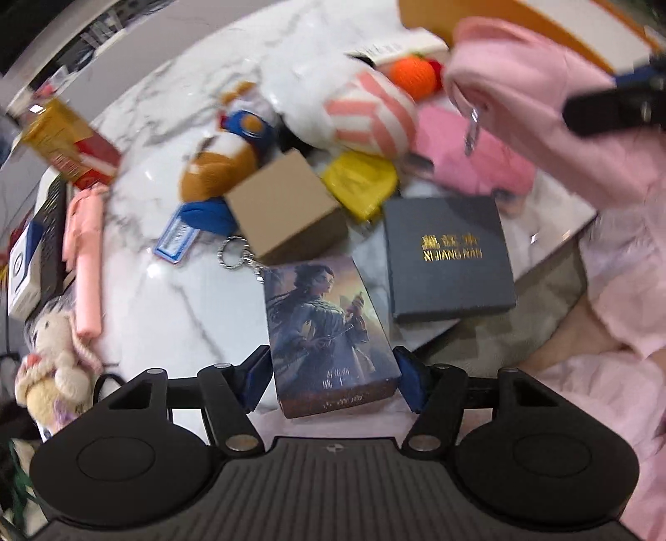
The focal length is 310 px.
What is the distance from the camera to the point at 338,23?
0.325m

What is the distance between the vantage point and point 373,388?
12.2cm

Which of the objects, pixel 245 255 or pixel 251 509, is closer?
pixel 251 509

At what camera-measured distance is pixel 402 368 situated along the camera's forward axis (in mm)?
121

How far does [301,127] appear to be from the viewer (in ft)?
0.676

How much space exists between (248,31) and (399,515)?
0.559 m

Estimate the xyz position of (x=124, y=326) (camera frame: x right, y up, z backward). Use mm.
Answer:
(-192, -45, -236)

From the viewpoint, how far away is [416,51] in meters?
0.241

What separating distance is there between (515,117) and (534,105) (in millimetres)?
13

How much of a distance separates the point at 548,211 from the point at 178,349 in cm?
31.3

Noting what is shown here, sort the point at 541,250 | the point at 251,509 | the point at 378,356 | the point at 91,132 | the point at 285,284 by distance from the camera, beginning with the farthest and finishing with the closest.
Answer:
the point at 91,132
the point at 541,250
the point at 285,284
the point at 378,356
the point at 251,509

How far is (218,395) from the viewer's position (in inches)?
3.14

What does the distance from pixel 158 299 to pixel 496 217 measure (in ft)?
0.872

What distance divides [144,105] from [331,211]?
396mm

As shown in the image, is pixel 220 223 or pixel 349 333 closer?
pixel 349 333

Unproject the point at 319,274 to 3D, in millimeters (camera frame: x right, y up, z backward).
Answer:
(-7, 2, -158)

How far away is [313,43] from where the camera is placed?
1.034ft

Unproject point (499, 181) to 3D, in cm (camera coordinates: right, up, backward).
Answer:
(11.8, 6.9, -19.1)

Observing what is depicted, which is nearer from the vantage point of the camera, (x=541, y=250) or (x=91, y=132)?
(x=541, y=250)

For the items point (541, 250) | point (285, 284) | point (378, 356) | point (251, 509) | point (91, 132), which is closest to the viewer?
point (251, 509)

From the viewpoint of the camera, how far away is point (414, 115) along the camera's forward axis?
0.186 metres

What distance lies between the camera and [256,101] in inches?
8.95

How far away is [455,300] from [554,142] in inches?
3.89
